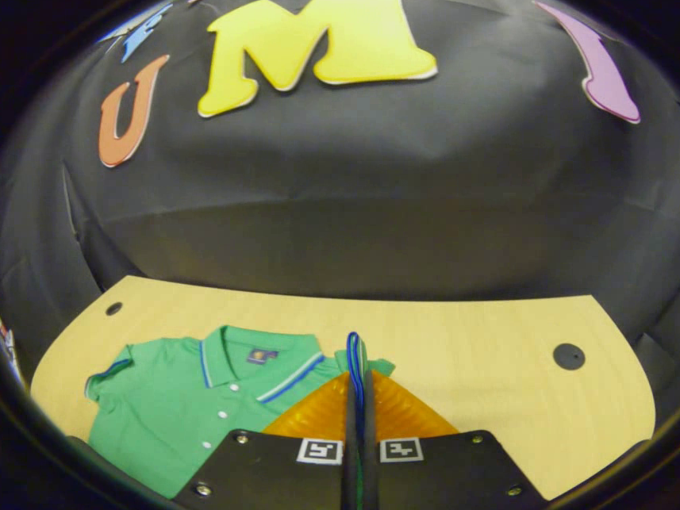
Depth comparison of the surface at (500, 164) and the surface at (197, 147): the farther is the surface at (197, 147).
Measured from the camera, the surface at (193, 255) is 439 millimeters away.
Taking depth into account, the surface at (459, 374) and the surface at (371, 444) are 217 millimeters apart.
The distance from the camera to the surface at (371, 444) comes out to 63 millimeters.
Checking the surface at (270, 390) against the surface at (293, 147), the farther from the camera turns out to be the surface at (293, 147).
